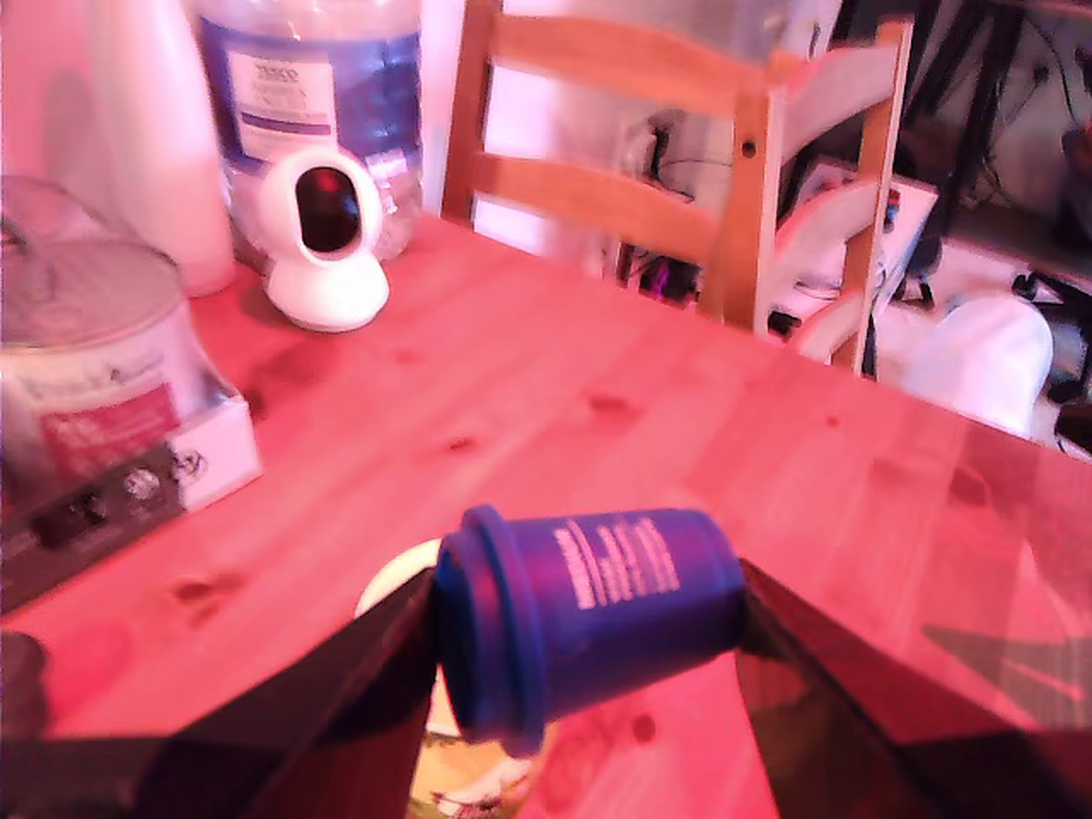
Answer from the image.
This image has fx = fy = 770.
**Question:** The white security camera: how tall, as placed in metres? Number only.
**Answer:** 0.112

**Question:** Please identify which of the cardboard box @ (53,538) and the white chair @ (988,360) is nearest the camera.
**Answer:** cardboard box

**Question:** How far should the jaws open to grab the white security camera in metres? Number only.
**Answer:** 0.074

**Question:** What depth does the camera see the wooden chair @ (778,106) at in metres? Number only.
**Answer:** 0.584

